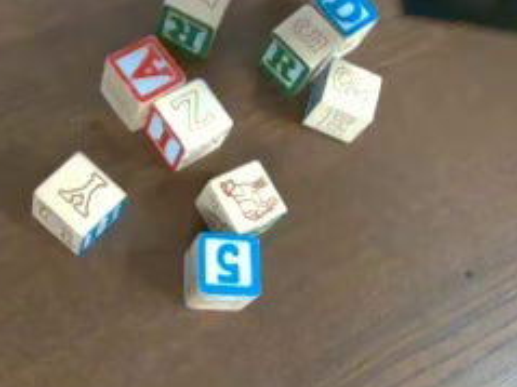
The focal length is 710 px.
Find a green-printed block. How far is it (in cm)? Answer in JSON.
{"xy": [182, 29], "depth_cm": 37.3}
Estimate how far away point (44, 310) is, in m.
0.331
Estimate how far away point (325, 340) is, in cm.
36.8
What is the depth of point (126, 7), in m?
0.390
